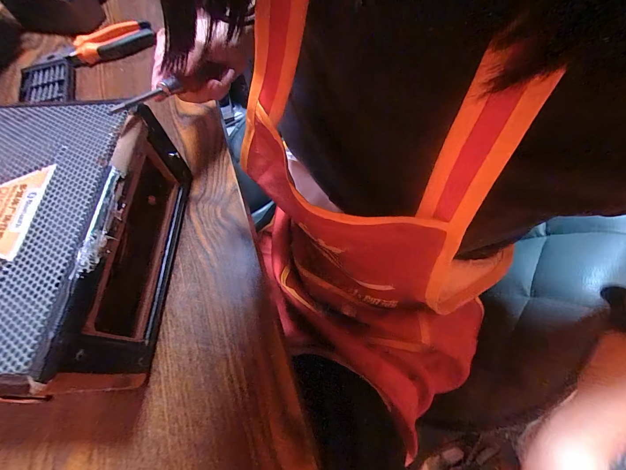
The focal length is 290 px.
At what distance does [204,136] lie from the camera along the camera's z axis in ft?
1.100

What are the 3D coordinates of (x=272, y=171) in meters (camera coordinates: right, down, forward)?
(-0.038, -0.060, 0.270)

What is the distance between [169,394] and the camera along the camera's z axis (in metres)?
0.220

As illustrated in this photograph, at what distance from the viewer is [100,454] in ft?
0.671

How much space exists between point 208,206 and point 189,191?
0.095ft

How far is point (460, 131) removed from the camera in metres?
0.148

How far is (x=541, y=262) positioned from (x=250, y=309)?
0.436 meters

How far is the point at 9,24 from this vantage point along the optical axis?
0.403m

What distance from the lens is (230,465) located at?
0.652 feet

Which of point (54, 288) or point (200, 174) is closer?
point (54, 288)

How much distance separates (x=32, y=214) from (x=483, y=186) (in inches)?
10.65

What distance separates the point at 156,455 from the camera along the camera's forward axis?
0.203 meters

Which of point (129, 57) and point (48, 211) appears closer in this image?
point (48, 211)

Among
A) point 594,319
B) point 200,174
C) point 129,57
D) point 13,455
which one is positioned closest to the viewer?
point 13,455

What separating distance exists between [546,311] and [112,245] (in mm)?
521

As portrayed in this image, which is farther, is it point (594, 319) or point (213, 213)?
point (594, 319)

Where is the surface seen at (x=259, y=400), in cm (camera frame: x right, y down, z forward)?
(-4.0, 12.5, 21.6)

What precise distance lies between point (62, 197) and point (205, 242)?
113 mm

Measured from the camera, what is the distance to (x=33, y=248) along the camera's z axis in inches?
6.78

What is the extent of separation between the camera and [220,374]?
22.5 cm

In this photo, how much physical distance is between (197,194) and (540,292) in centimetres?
48.4

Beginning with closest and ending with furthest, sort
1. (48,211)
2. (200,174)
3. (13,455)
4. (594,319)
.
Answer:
(48,211)
(13,455)
(200,174)
(594,319)

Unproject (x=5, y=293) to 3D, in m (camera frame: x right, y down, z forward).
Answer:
(-0.174, 0.033, 0.161)
